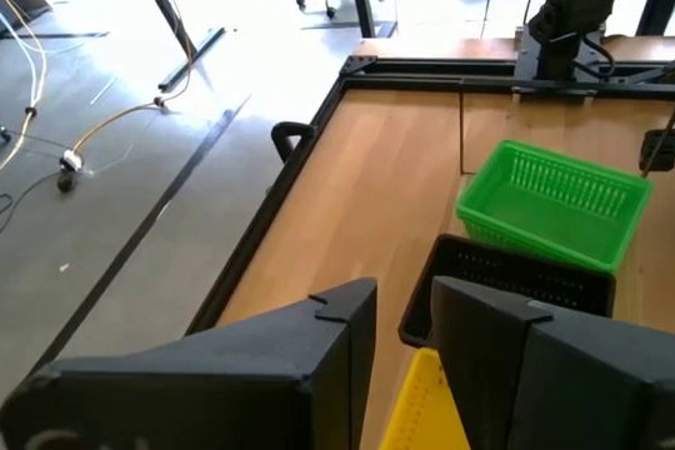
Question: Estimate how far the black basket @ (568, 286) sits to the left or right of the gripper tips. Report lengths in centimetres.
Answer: 17.1 cm right

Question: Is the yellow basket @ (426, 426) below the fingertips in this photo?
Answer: yes

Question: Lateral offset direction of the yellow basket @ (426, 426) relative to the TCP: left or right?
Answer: right

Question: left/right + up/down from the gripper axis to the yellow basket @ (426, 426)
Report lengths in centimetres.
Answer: 4.1 cm right, 22.2 cm down

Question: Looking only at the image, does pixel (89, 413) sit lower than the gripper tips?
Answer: yes

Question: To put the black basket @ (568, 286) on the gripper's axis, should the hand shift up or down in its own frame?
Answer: down

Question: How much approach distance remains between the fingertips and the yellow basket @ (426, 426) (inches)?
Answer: 6.7 in

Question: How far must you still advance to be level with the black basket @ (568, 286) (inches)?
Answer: 9.0 in

